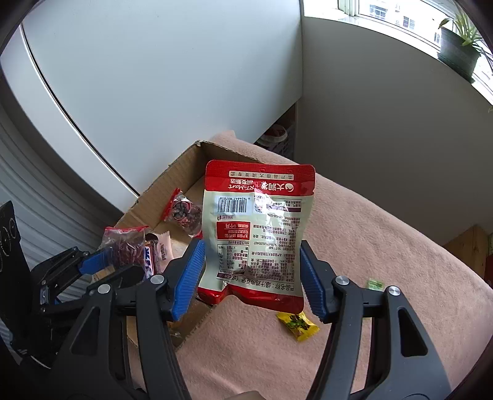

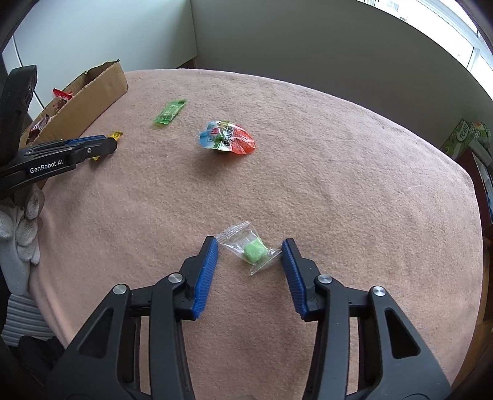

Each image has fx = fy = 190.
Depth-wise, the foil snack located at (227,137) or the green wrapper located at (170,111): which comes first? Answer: The foil snack.
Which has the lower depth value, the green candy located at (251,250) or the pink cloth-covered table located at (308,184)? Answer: The green candy.
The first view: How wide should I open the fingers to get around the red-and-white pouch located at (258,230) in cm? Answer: About 6.2 cm.
